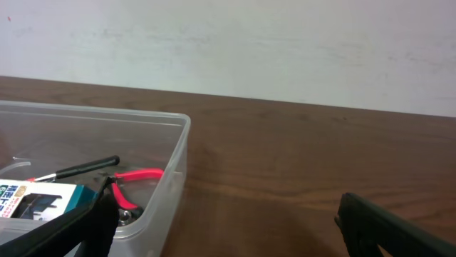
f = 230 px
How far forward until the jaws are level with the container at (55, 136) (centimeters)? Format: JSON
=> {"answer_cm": 24.1}
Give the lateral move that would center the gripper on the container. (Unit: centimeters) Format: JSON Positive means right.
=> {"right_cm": -26.4}
